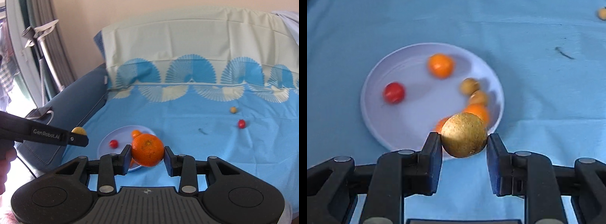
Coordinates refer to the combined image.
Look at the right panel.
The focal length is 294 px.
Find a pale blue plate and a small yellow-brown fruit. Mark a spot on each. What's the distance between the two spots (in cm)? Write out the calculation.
Pale blue plate: pixel (380, 82), depth ≈ 40.7 cm
Small yellow-brown fruit: pixel (464, 135), depth ≈ 13.1 cm
Difference across the image ≈ 12.3 cm
Depth difference = 40.7 - 13.1 = 27.6 cm
Total distance = sqrt(difference across the image^2 + depth difference^2) = sqrt(12.3^2 + 27.6^2) = 30.2 cm
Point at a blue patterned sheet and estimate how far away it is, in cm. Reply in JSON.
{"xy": [552, 82], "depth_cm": 45.3}
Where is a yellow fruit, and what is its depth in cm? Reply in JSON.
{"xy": [605, 13], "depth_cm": 55.7}
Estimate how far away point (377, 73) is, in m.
0.406
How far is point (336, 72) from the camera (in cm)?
42.3
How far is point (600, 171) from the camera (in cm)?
8.5
